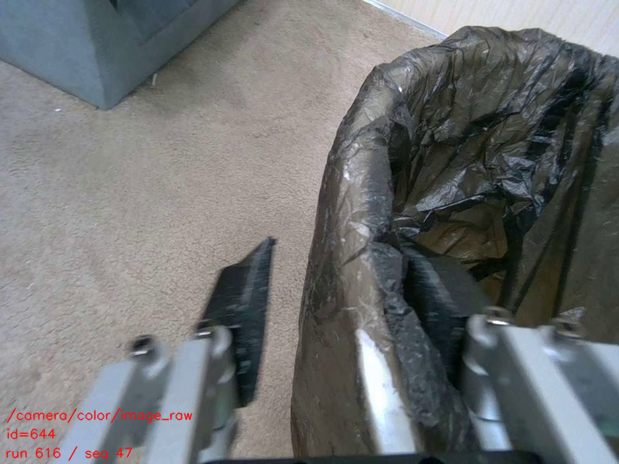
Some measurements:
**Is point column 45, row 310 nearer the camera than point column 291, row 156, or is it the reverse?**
Point column 45, row 310

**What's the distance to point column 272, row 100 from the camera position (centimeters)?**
45.6 centimetres

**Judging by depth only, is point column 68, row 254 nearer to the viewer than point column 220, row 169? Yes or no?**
Yes

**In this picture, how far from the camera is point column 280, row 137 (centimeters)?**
42.9 centimetres

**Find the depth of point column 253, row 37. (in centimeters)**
50.8 centimetres

